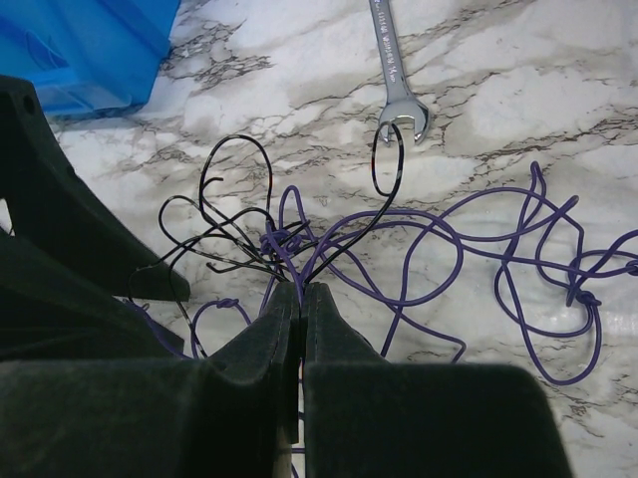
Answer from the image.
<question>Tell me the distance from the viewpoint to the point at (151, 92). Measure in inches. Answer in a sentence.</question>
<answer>The camera is separated from the point at (151, 92) by 12.6 inches.</answer>
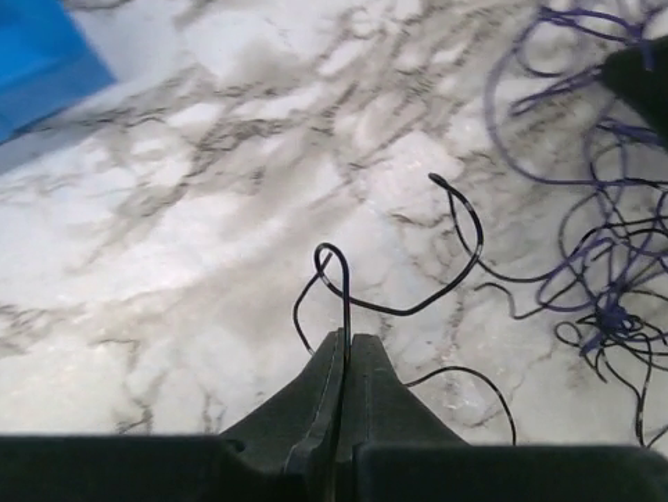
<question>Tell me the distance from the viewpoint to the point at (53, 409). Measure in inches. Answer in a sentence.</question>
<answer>The camera is separated from the point at (53, 409) by 8.5 inches.</answer>
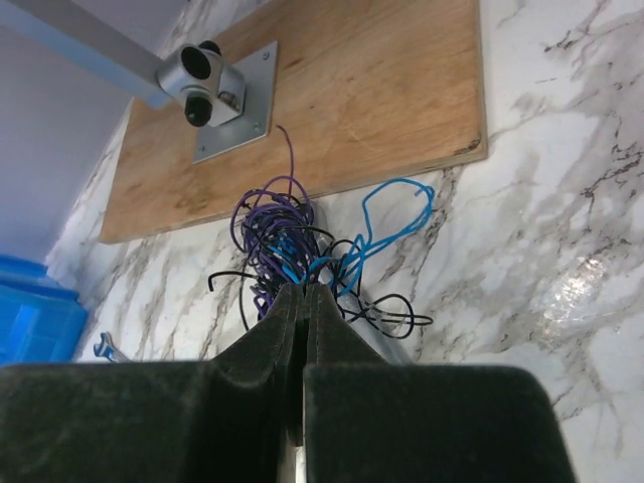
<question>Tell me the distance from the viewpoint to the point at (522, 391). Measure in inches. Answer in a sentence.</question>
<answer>The camera is separated from the point at (522, 391) by 1.3 inches.</answer>
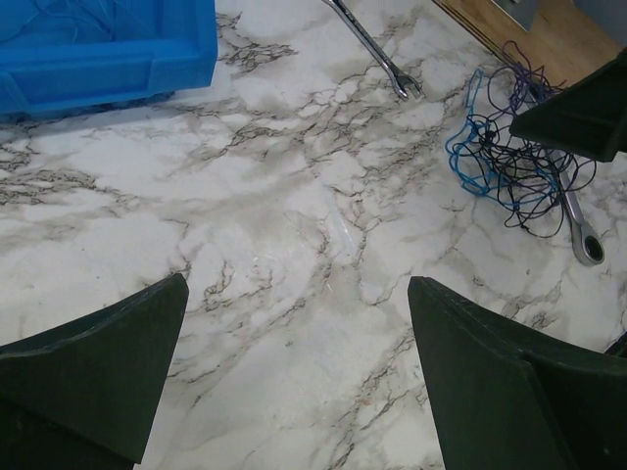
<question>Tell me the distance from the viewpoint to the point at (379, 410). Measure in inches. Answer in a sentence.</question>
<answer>The camera is separated from the point at (379, 410) by 10.6 inches.</answer>
